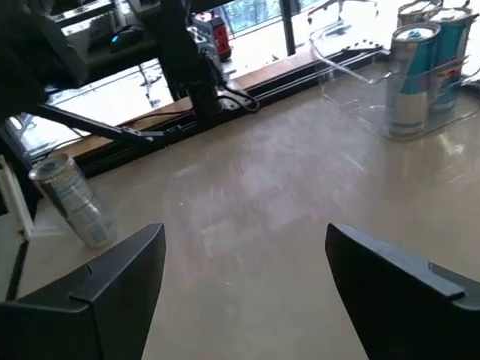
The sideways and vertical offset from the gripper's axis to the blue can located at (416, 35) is 229 millimetres to the right and 84 millimetres up.
